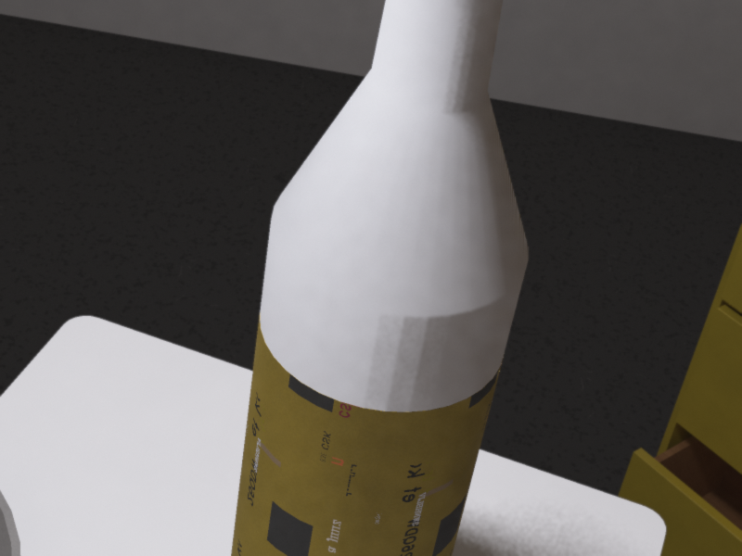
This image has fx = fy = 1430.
Which lies at a shorter distance from the camera: the point at (278, 483) or the point at (735, 36)? Answer: The point at (278, 483).
The point at (235, 481) or the point at (312, 494): which one is farther away from the camera? Answer: The point at (235, 481).
Estimate the distance that separates the point at (278, 483) and the point at (577, 434). Answer: 158.1 cm.
